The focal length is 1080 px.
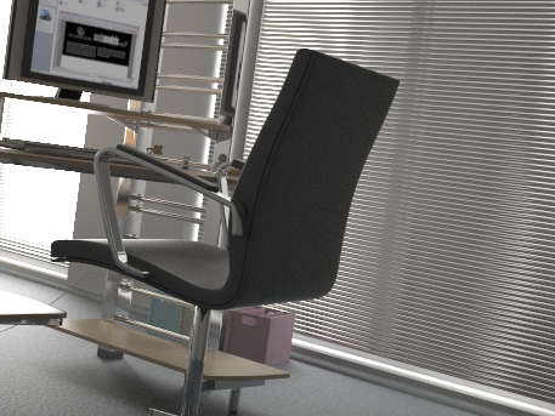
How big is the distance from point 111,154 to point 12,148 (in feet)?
1.54

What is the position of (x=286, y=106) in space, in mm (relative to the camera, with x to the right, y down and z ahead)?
(18, -219, 2320)

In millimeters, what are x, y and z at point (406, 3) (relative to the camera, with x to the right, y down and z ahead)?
(507, -808, 4249)

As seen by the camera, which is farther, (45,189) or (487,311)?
(45,189)

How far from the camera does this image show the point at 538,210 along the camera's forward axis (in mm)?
3821

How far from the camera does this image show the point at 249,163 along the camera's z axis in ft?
7.74

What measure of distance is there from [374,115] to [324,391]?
1.49m

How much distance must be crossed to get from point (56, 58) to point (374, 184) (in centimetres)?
147

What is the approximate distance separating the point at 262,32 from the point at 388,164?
0.92 meters

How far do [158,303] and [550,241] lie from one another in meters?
1.64

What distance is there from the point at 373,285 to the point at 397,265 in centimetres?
14

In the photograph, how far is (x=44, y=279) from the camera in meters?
5.57

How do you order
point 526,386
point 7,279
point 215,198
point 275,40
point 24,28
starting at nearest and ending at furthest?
point 215,198, point 24,28, point 526,386, point 275,40, point 7,279

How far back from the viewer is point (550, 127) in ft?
12.5

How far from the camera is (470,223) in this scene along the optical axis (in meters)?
4.00

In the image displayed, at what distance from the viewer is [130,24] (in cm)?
350

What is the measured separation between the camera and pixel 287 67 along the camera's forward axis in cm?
465

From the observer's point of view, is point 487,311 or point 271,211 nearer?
point 271,211

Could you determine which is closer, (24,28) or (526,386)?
(24,28)

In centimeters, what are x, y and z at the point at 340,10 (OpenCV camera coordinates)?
(26, -82, 447)

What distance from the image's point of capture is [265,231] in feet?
7.86

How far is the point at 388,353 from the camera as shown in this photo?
422 centimetres

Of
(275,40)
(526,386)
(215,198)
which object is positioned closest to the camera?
(215,198)
